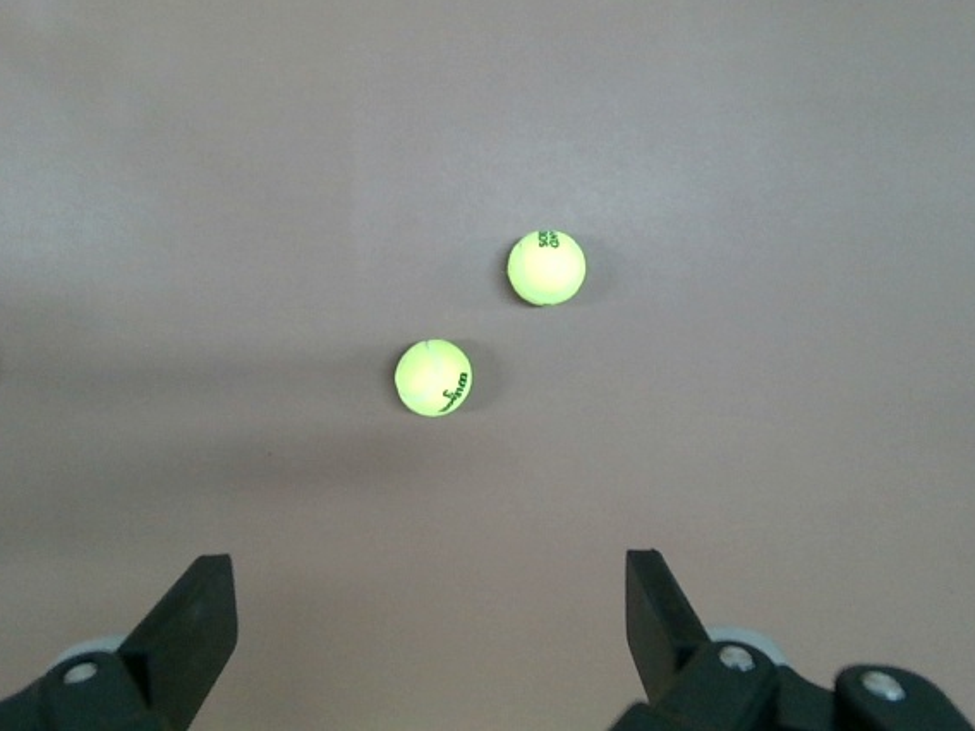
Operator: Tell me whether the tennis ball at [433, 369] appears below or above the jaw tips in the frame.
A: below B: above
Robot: B
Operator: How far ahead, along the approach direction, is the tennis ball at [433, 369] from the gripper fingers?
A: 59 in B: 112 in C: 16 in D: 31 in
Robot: C
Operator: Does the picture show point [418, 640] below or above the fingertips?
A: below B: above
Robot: A
